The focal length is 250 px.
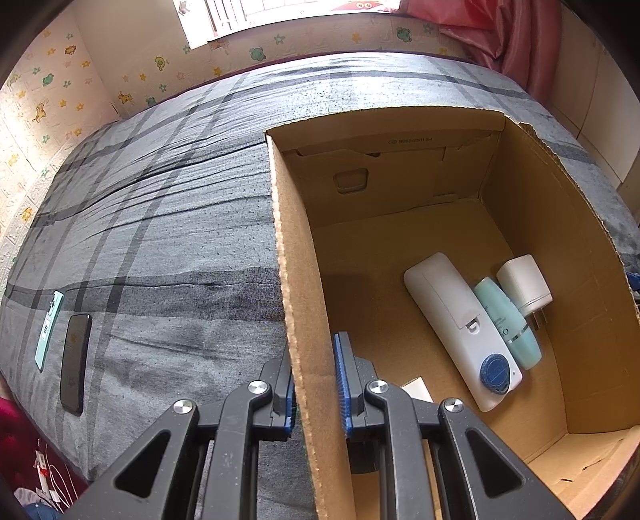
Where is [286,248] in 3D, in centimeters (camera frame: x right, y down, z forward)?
(-1.3, -1.2, 10.4)

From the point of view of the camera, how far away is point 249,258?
0.244m

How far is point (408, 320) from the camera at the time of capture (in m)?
0.186

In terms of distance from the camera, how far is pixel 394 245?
219mm

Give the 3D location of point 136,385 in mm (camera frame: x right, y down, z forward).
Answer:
(-189, 114, 189)

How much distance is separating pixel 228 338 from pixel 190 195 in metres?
0.242

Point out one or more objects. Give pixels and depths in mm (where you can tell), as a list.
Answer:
- teal tube (508, 324): 147 mm
- black phone (76, 360)
- brown cardboard box (304, 320): 97 mm
- teal phone (48, 328)
- white plug adapter (524, 284): 153 mm
- small white card (418, 388): 148 mm

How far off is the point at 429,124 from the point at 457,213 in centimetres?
11.0

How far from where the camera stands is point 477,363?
144mm

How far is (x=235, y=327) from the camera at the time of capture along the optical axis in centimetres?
20.9

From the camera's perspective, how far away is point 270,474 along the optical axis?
135 millimetres

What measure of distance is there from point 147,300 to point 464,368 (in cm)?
32.6

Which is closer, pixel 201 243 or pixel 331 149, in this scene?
pixel 331 149

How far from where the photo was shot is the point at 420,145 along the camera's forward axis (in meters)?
0.172

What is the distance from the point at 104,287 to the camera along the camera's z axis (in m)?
0.264

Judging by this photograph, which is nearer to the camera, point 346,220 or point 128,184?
point 346,220

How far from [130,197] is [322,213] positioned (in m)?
0.415

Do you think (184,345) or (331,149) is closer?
(331,149)
